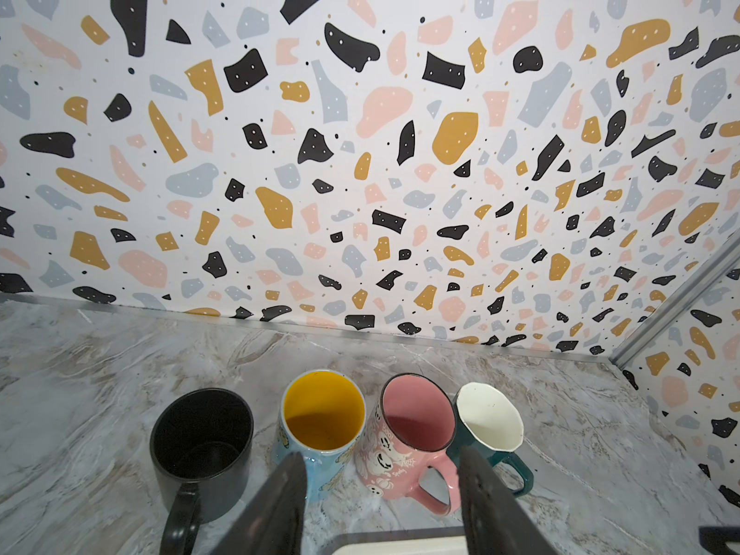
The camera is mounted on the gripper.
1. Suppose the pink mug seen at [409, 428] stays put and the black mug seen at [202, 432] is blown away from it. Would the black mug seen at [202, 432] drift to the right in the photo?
no
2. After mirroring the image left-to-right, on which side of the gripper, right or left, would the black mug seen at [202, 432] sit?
right
